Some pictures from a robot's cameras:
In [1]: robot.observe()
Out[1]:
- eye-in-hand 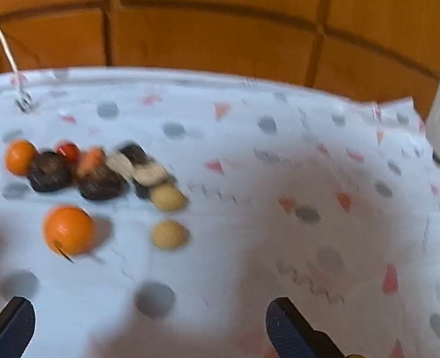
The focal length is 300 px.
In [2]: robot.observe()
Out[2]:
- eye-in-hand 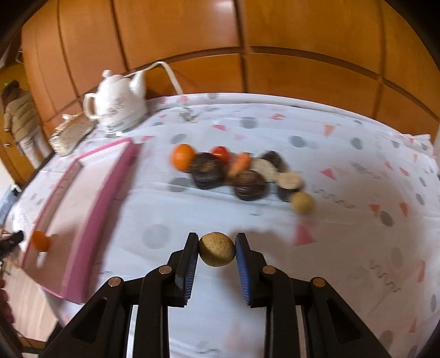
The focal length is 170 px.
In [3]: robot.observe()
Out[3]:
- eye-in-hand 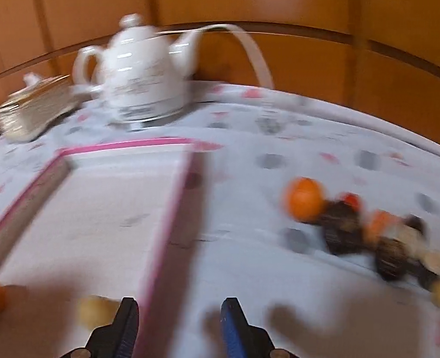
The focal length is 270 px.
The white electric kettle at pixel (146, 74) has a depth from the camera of 38 centimetres.
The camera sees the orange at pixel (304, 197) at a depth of 22 centimetres.
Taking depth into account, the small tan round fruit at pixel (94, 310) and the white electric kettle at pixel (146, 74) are 34 centimetres apart.
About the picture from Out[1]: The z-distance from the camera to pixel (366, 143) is 47 centimetres.
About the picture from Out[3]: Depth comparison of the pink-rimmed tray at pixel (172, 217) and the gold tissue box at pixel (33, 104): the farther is the gold tissue box.
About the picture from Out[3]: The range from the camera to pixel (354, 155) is 33 centimetres.
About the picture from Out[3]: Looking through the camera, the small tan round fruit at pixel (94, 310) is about 14 centimetres away.
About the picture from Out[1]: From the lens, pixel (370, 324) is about 20 centimetres away.
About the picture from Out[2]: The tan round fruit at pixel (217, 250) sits 11 centimetres from the camera.
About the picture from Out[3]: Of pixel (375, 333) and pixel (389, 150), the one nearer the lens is pixel (375, 333).
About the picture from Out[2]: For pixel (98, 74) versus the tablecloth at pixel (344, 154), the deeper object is pixel (98, 74).
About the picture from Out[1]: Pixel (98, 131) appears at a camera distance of 36 centimetres.
